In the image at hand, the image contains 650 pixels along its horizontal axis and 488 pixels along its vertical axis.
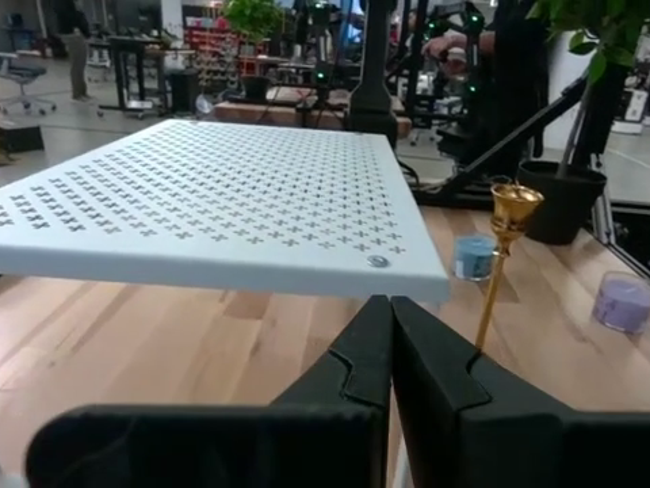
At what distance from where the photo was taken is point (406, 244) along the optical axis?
203 millimetres

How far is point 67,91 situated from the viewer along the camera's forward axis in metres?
4.379

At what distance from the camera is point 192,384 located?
33.1 centimetres

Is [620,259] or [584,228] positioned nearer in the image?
[620,259]

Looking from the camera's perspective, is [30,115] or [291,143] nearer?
[291,143]

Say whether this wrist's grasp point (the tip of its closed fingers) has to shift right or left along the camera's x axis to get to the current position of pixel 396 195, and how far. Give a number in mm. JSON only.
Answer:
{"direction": "right", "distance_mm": 27}

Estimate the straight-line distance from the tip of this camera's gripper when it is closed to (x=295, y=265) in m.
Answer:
0.082

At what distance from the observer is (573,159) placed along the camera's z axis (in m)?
0.679

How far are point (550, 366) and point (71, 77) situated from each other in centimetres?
496.9

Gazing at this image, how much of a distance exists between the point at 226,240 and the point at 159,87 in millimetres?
4663

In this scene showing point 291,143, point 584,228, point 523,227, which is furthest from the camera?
point 584,228

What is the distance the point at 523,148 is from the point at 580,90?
0.133 m

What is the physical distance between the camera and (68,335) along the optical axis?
38.0 centimetres

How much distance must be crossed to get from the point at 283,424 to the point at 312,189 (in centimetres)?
23.9

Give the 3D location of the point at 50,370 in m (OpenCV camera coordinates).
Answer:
(-0.208, 0.097, 0.341)

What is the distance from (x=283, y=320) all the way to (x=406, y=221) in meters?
0.215

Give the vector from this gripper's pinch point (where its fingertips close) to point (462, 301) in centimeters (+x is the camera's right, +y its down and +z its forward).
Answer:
(12.8, 4.0, 34.3)

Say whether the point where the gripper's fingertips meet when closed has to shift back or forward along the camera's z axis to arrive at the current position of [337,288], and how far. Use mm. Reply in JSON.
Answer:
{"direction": "forward", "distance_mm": 78}

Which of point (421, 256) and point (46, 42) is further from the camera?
point (46, 42)

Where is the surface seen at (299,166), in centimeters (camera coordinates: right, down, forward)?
(-1.7, -5.5, 31.3)

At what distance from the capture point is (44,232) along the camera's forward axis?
20.0 cm

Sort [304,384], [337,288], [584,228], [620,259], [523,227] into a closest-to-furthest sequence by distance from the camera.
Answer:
[304,384]
[337,288]
[523,227]
[620,259]
[584,228]

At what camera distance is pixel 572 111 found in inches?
27.36

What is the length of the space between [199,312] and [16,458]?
0.175 meters

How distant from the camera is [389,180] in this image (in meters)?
0.293

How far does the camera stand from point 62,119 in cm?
412.2

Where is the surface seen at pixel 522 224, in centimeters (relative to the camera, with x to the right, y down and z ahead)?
(12.9, -1.3, 27.9)
